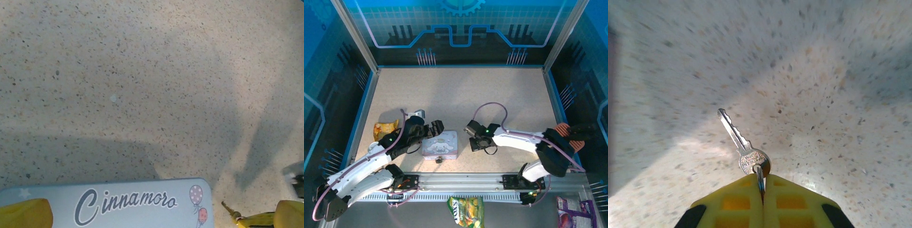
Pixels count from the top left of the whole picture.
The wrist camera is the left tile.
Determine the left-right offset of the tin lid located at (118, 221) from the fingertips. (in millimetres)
31 mm to the left

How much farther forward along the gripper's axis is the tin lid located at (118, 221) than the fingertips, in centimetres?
4.4 cm

